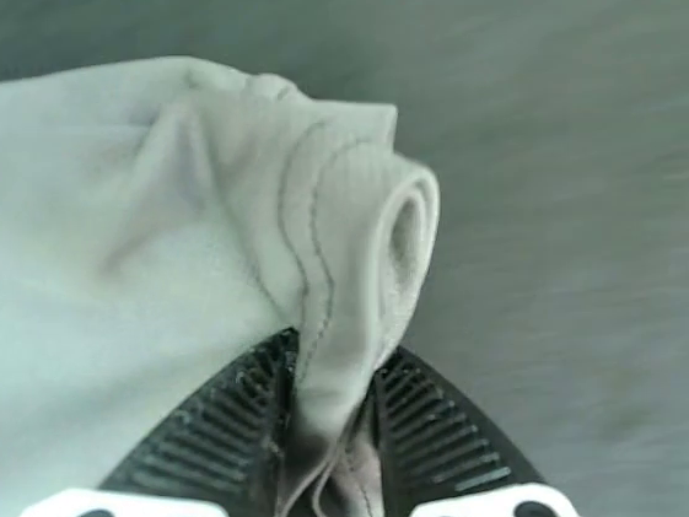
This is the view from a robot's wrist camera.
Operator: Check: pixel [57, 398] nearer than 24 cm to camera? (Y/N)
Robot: Y.
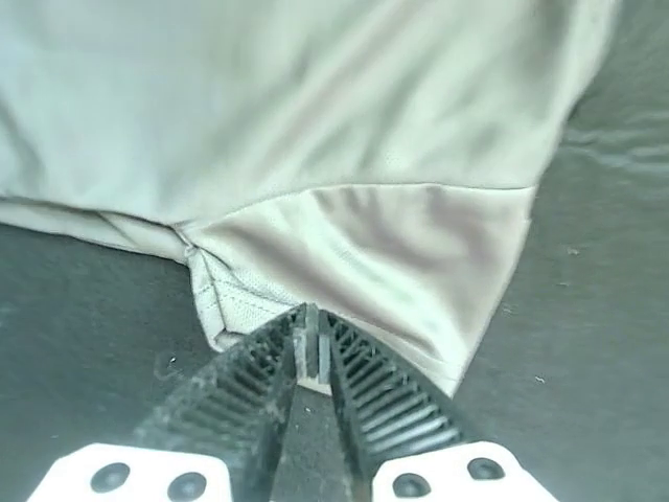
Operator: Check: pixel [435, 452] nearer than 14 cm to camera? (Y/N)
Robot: Y.
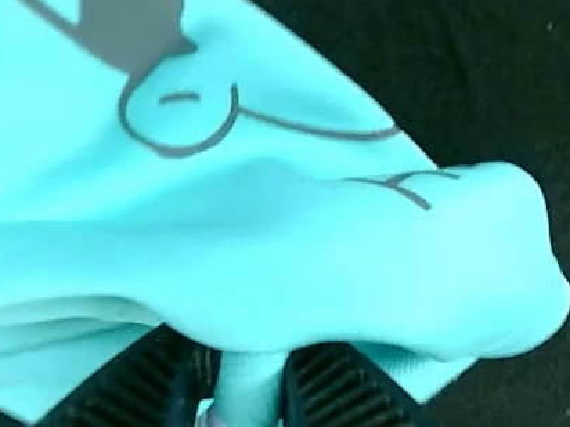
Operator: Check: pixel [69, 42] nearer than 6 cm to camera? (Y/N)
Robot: N.
